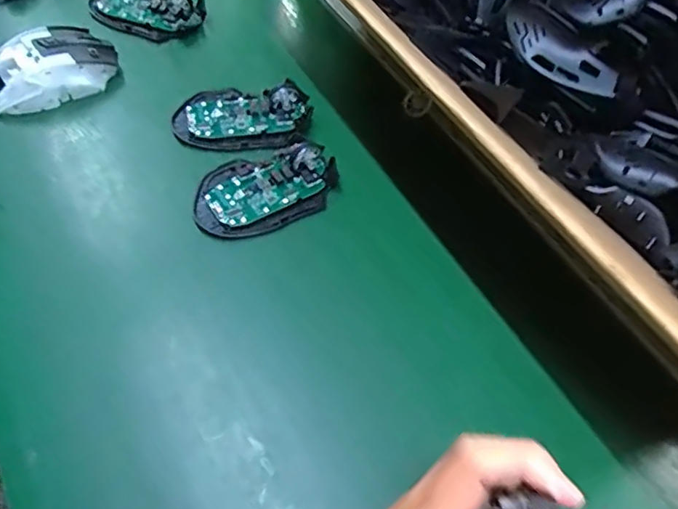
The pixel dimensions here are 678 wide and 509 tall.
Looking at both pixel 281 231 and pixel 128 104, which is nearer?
pixel 281 231

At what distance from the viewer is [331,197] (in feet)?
1.495

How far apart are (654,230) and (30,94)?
0.479 meters

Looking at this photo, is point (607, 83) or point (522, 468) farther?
point (607, 83)

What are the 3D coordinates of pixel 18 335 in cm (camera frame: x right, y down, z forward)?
(-25.0, 6.2, 44.9)

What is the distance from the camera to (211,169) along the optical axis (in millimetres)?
460

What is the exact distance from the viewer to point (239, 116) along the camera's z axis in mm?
485

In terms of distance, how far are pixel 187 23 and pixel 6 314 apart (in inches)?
12.30

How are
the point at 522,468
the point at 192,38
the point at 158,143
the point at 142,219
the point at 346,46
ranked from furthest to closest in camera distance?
the point at 346,46 → the point at 192,38 → the point at 158,143 → the point at 142,219 → the point at 522,468

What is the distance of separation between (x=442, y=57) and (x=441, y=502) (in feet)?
1.063

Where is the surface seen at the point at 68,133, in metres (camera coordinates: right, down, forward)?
(-0.222, -0.100, 0.467)

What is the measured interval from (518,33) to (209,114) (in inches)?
9.99

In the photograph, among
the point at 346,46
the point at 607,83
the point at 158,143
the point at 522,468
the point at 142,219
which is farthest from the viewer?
the point at 346,46

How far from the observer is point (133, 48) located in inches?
20.52

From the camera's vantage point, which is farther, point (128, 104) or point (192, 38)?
point (192, 38)

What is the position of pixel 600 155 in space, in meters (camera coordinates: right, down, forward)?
(0.177, -0.068, 0.384)

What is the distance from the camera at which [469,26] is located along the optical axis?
450 mm

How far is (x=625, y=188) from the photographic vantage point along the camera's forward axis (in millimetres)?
385

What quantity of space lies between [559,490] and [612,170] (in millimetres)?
244

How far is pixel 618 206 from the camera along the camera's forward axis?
39.3cm

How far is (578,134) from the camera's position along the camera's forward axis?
388mm

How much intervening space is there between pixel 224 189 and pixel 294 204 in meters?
0.055

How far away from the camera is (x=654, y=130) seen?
403mm
